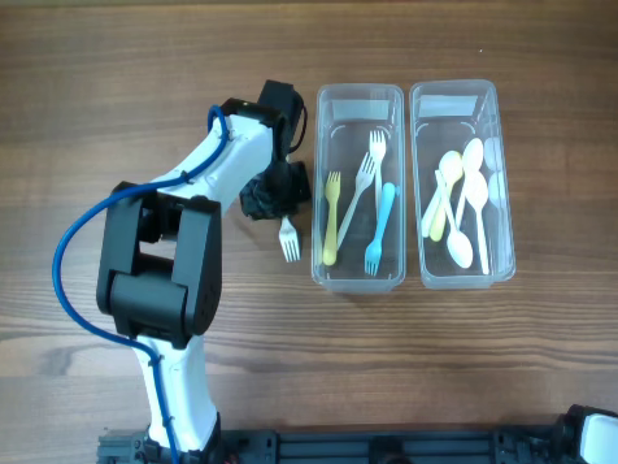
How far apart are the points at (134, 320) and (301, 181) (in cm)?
37.7
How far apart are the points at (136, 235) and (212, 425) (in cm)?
29.2
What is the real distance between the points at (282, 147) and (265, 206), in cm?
15.3
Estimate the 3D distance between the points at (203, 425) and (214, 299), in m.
0.199
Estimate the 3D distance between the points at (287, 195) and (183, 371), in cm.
32.6
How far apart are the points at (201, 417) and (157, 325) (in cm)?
18.7
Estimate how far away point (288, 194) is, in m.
0.836
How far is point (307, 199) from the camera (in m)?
0.839
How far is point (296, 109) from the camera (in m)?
0.791
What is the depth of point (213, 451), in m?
0.694
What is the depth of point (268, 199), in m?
0.823
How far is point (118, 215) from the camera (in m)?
0.502
